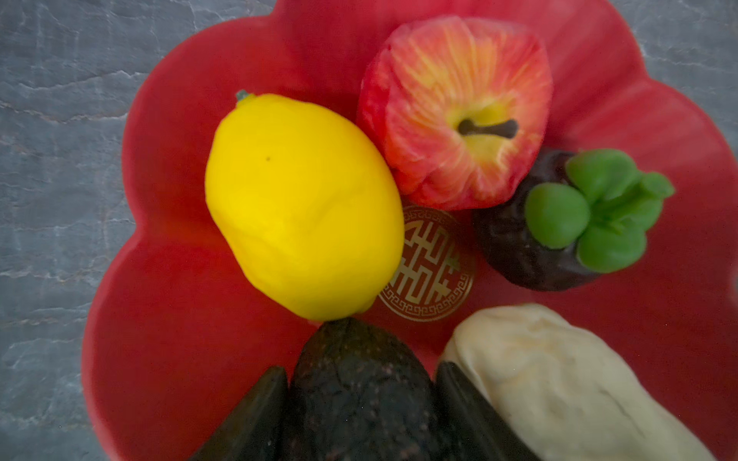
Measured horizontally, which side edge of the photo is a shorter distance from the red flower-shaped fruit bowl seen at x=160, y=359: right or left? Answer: left
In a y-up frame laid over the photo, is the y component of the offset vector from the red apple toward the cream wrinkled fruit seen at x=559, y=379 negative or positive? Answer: negative
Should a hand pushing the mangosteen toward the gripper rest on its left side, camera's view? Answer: no
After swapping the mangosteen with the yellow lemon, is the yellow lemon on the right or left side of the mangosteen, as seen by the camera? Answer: right
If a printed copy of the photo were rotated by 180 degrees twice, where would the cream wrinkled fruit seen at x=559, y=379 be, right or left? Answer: right
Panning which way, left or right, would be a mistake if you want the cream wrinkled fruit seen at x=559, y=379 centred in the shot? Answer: left
